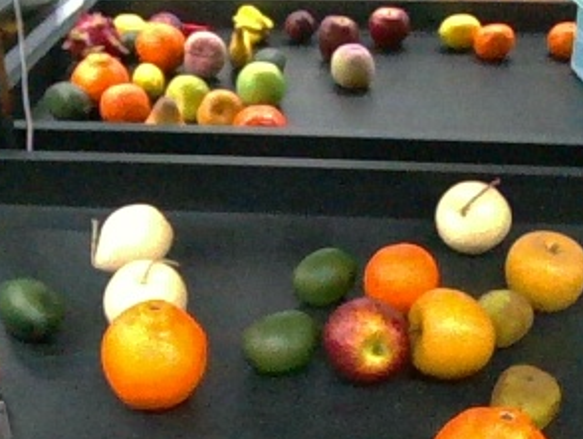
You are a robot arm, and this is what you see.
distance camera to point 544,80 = 1.60 m
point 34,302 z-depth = 0.80 m
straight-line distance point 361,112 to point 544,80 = 0.42 m
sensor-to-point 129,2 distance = 1.80 m
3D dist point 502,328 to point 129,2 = 1.31 m
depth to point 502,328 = 0.80 m
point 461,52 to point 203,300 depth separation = 0.87 m
